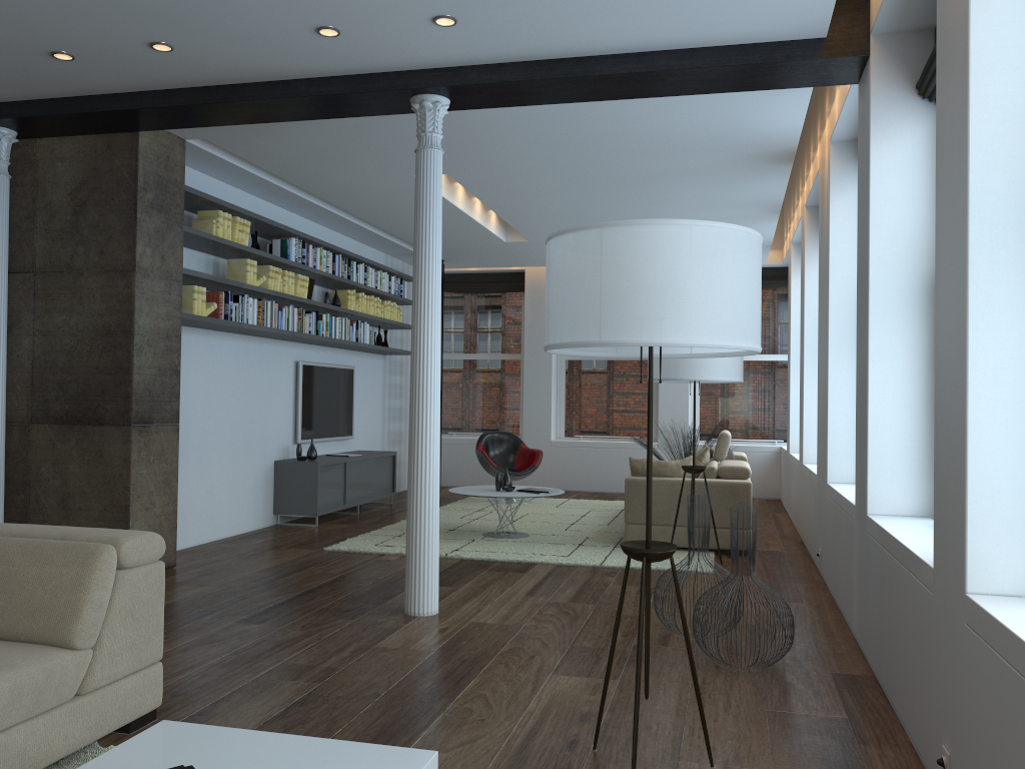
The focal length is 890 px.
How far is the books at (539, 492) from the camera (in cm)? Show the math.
Endpoints: (516, 490), (562, 494)
Real size ≈ 40.1 cm
Size in pixels = √((562 − 516)² + (494 − 490)²) = 46 px
Distance = focal length × real size / size in pixels = 890 × 40.1 / 46 = 775.8 cm
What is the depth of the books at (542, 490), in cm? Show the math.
Endpoints: (517, 489), (562, 493)
Real size ≈ 39.4 cm
Size in pixels = √((562 − 517)² + (493 − 489)²) = 45 px
Distance = focal length × real size / size in pixels = 890 × 39.4 / 45 = 779.2 cm
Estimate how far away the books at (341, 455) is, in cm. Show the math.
Endpoints: (325, 454), (362, 454)
Real size ≈ 39.3 cm
Size in pixels = 362 − 325 = 37 px
Distance = focal length × real size / size in pixels = 890 × 39.3 / 37 = 945.3 cm
